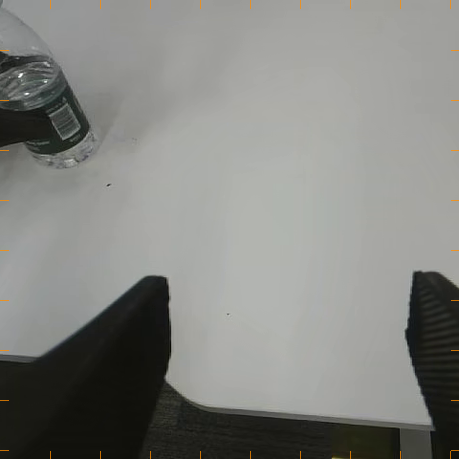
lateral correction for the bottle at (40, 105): left 8 inches
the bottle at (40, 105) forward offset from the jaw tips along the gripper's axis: 12 inches
